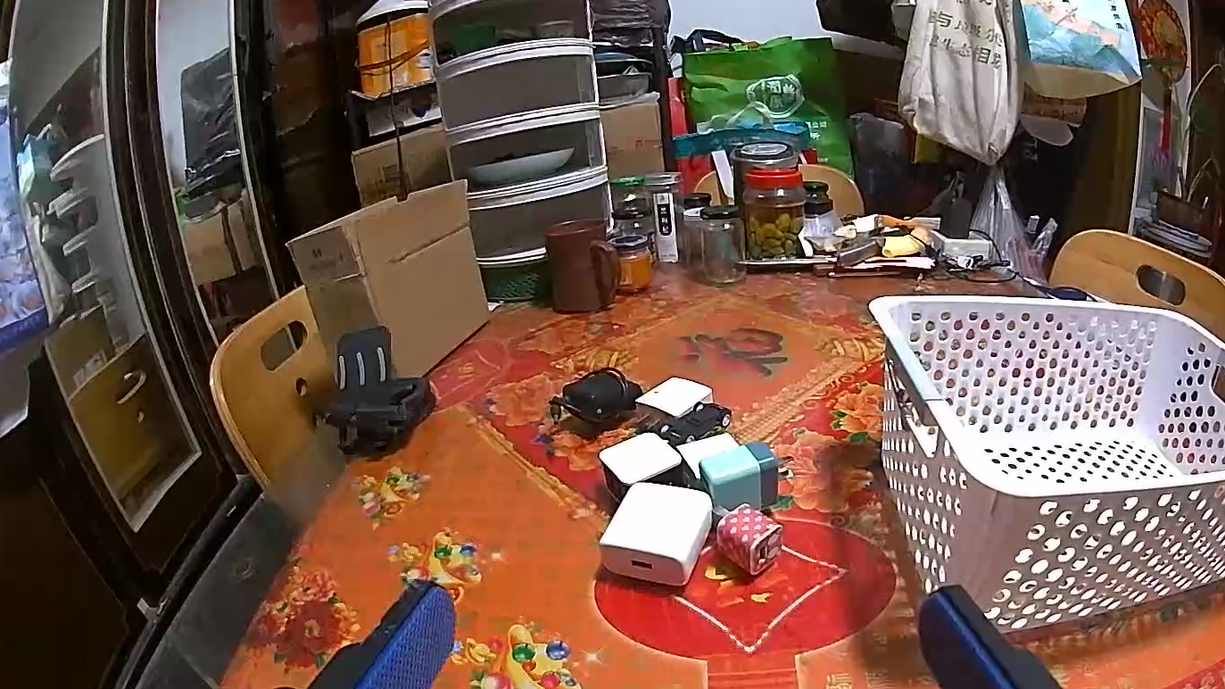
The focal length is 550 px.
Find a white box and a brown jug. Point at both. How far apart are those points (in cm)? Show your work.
White box: at (655, 539), depth: about 30.9 cm
Brown jug: at (580, 253), depth: about 67.5 cm
Offset across the image: about 31.2 cm
Depth offset = 67.5 - 30.9 = 36.6 cm
Straight-line distance = sqrt(offset across the image^2 + depth offset^2) = sqrt(31.2^2 + 36.6^2) = 48.1 cm
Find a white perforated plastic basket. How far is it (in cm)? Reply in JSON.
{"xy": [1071, 466], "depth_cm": 35.6}
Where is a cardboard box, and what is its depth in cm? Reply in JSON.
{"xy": [397, 265], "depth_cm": 52.1}
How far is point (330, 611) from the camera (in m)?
0.31
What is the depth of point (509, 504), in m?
0.40
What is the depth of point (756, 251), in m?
0.81
